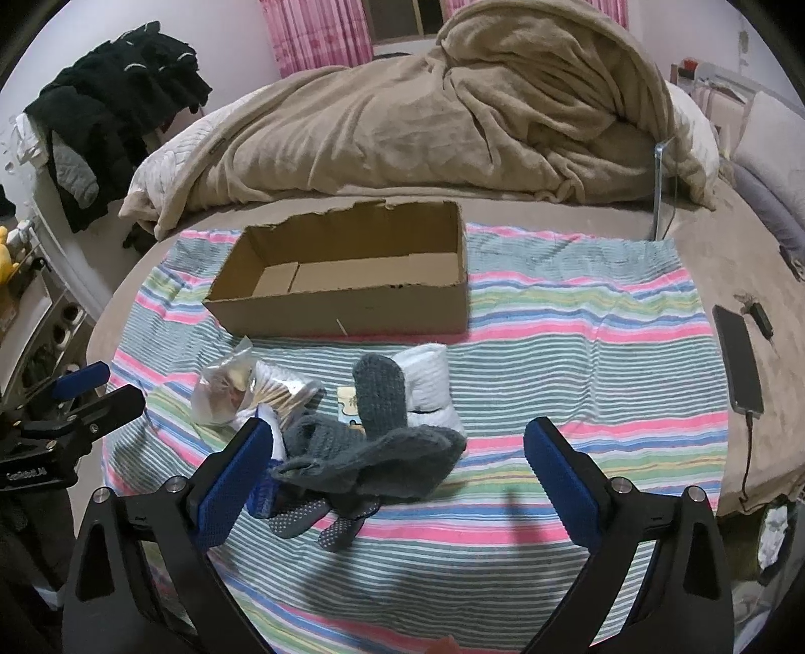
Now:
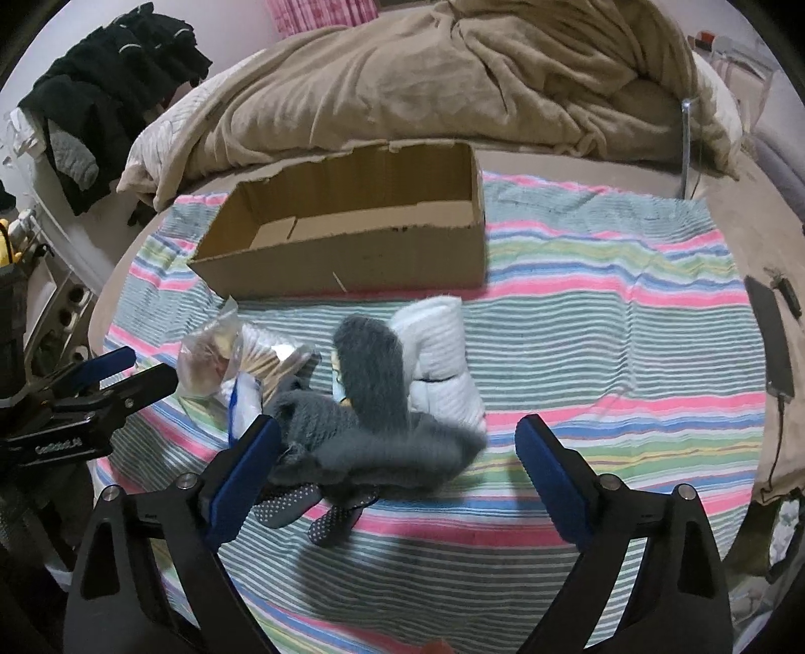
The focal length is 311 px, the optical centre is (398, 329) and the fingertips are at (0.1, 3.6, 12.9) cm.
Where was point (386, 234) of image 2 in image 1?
[385, 290]
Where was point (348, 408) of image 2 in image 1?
[357, 428]
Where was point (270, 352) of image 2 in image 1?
[282, 386]
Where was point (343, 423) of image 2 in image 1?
[354, 440]
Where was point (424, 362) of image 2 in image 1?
[416, 398]
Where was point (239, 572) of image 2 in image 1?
[253, 577]
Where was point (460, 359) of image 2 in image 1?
[445, 394]
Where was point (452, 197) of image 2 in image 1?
[440, 250]
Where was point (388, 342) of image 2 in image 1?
[393, 372]
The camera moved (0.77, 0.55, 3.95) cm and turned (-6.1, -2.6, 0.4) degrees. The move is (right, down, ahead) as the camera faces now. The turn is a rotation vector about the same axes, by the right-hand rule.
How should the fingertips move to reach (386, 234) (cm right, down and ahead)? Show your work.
Match in image 1: (385, 290)
Lens distortion: too large to triangulate
Depth by eye ~ 18.5 cm
Right of the camera ~ -0.7 cm
Down from the camera ~ -5.9 cm
From the fingertips = (right, down, depth) - fingertips = (-0.7, -5.9, 18.5) - (0.1, 3.6, 12.9) = (-0.8, -9.5, 5.6) cm
Would closing now pinch that exact spot? no
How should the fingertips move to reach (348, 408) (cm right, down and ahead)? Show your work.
Match in image 1: (357, 428)
Lens distortion: small
Without the rotation = (357, 428) rotated by (6.1, 2.6, -0.4) degrees = (373, 392)
Shift in x = 373 - 348 = 25 px
Pixels from centre = 373 - 398 = -25 px
Depth = (focal length * move right - pixels from centre * move ahead) / shift = (311 * 0.77 - (-25) * 3.95) / 25 = (239.47 - (-98.75)) / 25 = 338.22 / 25 = 13.5 cm
Right of the camera = (x - centre x) * depth / focal length = (348 - 398) * 13.5 / 311 = -2.2 cm
Down from the camera = (y - centre y) * depth / focal length = (408 - 329) * 13.5 / 311 = 3.4 cm
From the fingertips = (right, down, depth) - fingertips = (-2.2, 3.4, 13.5) - (0.1, 3.6, 12.9) = (-2.3, -0.2, 0.6) cm
Would closing now pinch that exact spot? maybe
